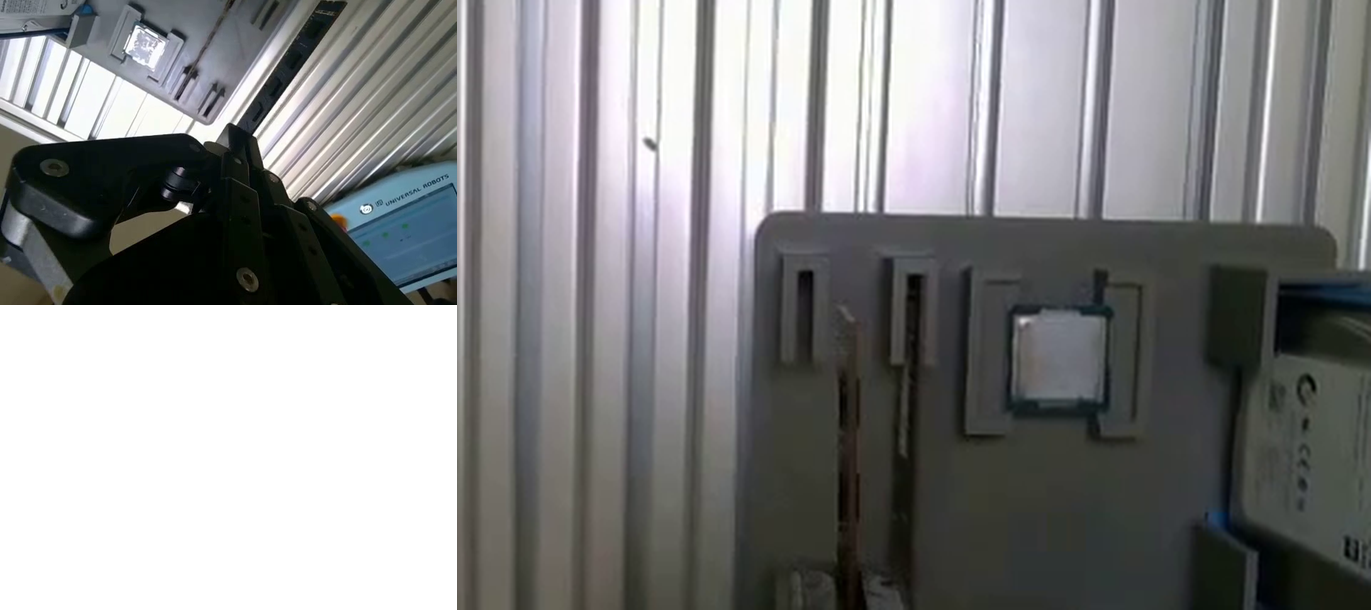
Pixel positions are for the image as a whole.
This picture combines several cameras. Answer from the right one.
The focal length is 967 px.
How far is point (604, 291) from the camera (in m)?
0.34
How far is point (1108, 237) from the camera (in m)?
0.33
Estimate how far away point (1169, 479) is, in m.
0.34
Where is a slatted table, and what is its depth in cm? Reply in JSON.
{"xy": [482, 220], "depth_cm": 33.7}
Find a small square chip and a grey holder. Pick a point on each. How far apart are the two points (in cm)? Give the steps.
Small square chip: at (1060, 362), depth ≈ 32.6 cm
Grey holder: at (1016, 540), depth ≈ 34.3 cm
Difference across the image ≈ 6.5 cm
Depth difference = 34.3 - 32.6 = 1.7 cm
Distance = √(difference across the image² + depth difference²) = √(6.5² + 1.7²) = 6.7 cm
